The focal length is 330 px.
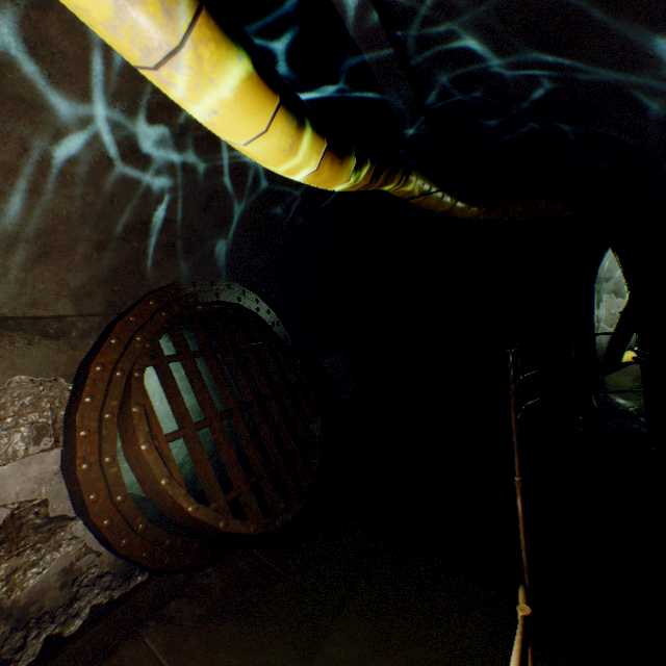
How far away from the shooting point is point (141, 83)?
86.2 inches

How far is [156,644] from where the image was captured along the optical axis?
283cm

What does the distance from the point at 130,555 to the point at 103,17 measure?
351cm

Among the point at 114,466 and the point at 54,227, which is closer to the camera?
the point at 54,227

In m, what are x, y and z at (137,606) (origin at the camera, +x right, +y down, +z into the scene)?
(-1.74, 2.44, 2.97)

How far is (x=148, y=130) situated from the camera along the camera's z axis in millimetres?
2459

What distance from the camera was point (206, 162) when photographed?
2971 mm

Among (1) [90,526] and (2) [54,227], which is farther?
(1) [90,526]

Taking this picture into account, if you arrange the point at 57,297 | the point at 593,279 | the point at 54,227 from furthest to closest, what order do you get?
1. the point at 593,279
2. the point at 57,297
3. the point at 54,227

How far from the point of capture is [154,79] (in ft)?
4.52

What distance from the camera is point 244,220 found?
3.80m

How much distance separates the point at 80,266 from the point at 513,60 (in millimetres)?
3569

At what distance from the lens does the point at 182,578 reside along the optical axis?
3371 millimetres

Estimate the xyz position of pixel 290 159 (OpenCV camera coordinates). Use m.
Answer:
(-0.24, -1.00, 1.93)

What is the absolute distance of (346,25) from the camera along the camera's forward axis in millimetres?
2053

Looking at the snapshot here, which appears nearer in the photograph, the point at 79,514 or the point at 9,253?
the point at 9,253

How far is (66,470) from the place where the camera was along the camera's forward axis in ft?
8.56

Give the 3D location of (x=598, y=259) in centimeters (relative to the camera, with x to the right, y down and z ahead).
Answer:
(623, -172, 780)

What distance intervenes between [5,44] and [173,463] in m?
2.81

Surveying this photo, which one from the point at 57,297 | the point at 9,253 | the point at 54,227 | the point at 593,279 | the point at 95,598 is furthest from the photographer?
the point at 593,279

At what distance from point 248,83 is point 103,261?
2100 mm

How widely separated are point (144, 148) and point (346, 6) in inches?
67.0

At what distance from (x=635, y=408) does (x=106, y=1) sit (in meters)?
7.32
